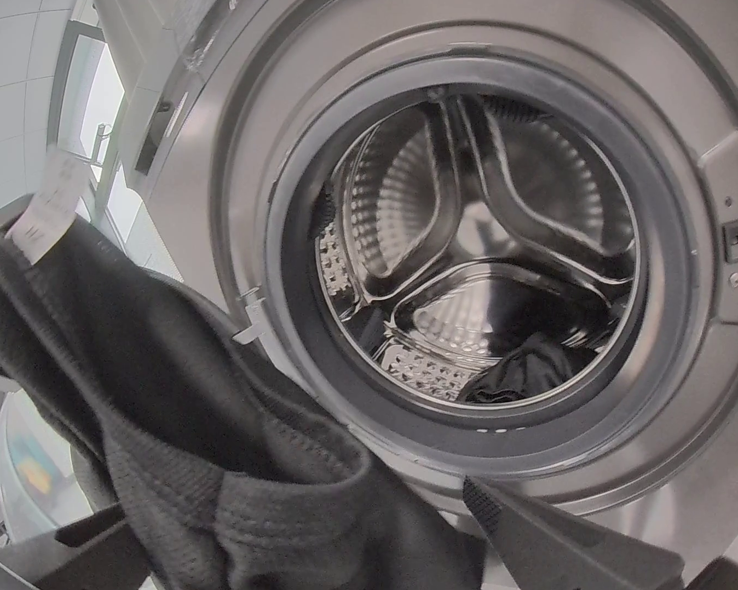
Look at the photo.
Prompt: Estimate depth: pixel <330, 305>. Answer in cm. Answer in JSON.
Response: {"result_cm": 33.5}

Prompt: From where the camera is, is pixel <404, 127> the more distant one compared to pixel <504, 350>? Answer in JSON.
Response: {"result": false}

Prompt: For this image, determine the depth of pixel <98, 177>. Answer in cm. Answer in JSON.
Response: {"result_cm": 170.9}

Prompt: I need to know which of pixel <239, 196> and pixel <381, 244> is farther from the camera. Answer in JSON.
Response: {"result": "pixel <381, 244>"}

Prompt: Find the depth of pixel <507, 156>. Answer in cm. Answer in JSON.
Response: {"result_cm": 37.7}

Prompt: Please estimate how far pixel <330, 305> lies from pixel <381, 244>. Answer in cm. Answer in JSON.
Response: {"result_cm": 22.9}

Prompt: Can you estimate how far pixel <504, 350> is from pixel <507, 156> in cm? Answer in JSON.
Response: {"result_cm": 33.6}

